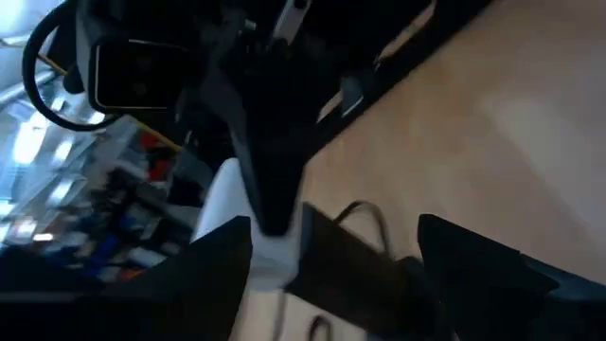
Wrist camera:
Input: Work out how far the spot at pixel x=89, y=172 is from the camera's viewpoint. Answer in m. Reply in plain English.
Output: 4.251 metres, roughly.
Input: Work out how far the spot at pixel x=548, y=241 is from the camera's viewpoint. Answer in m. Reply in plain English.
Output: 0.230 metres, roughly.
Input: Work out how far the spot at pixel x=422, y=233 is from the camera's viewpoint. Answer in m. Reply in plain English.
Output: 0.103 metres, roughly.
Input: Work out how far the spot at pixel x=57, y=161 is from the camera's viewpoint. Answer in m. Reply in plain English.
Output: 4.101 metres, roughly.
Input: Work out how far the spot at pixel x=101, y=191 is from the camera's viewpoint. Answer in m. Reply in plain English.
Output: 2.860 metres, roughly.
